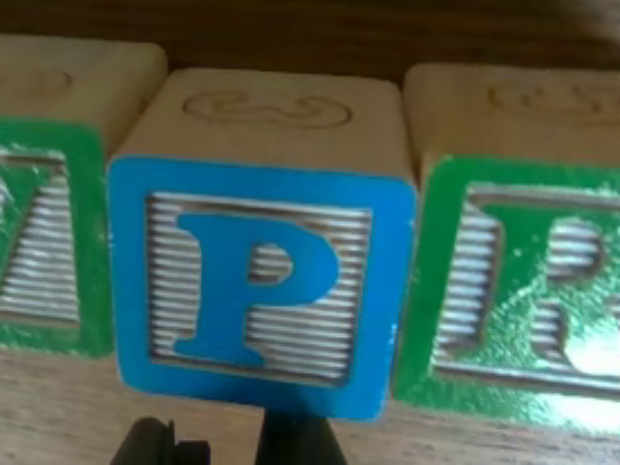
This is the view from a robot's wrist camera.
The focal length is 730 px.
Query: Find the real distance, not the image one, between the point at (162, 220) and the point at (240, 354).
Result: around 1.8 cm
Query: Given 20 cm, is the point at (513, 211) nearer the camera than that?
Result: yes
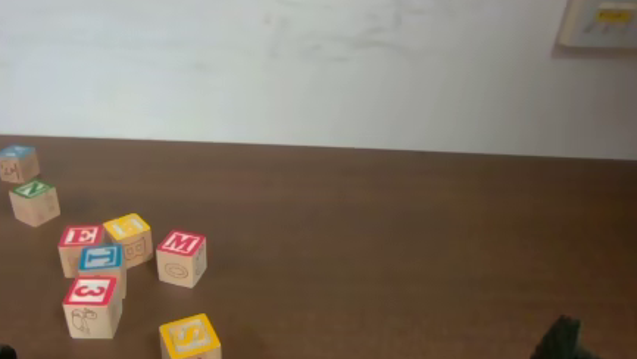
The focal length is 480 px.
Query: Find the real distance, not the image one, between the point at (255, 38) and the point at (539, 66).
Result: around 34.2 cm
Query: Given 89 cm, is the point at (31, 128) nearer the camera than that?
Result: yes
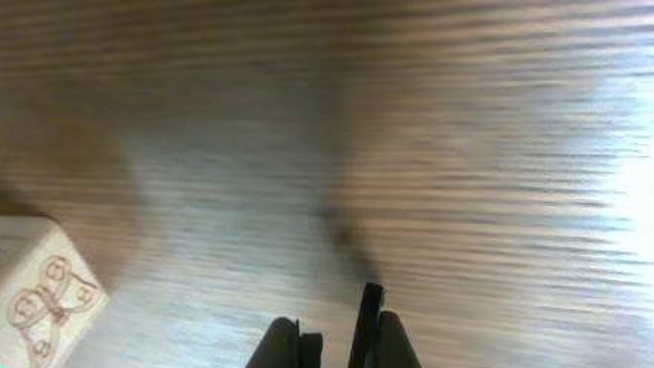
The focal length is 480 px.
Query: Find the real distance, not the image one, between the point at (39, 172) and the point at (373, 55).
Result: around 8.0 cm
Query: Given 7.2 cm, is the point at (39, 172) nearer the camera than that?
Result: no
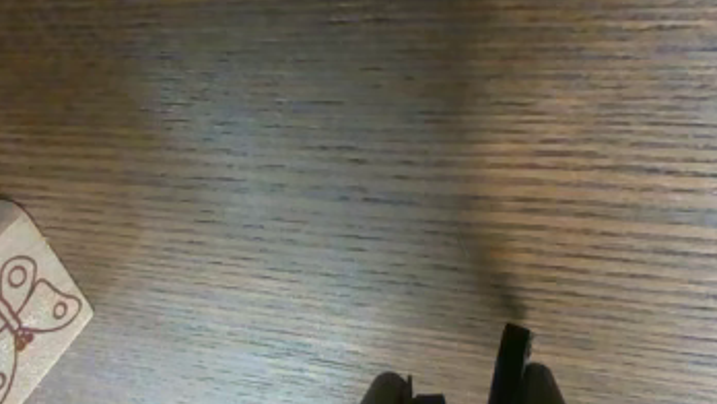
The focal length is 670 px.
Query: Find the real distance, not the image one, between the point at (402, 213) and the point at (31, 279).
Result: around 7.1 cm
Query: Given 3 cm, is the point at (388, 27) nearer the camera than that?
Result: no
